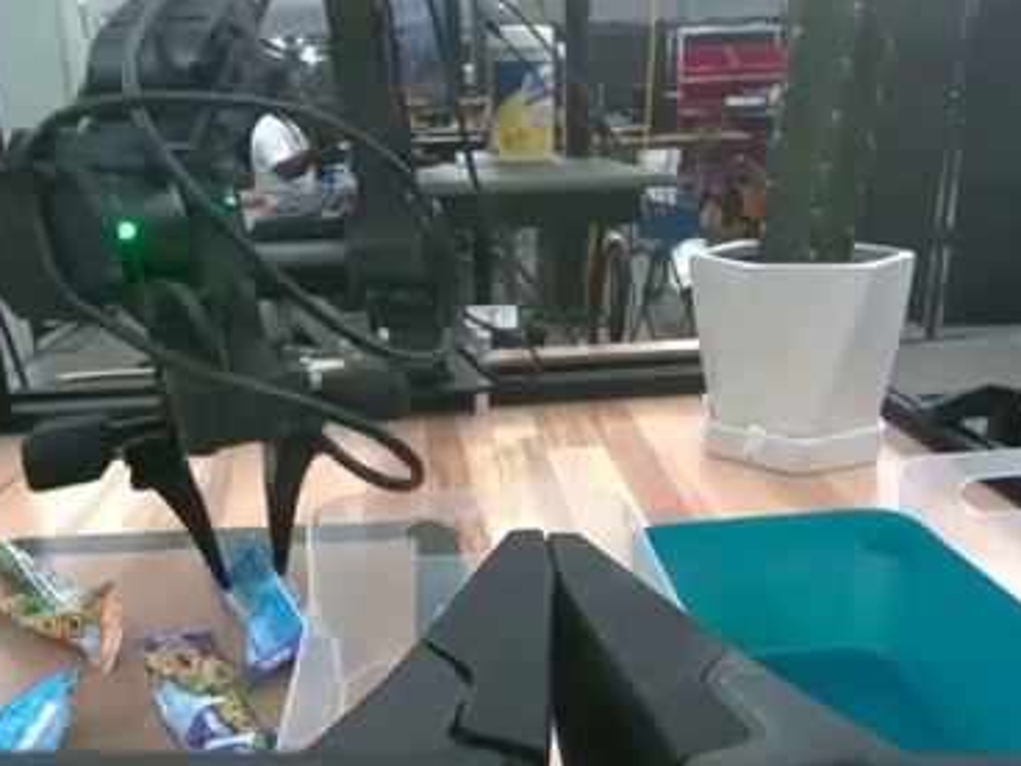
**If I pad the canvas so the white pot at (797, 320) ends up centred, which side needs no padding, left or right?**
Left.

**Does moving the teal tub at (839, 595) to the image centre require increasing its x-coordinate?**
No.

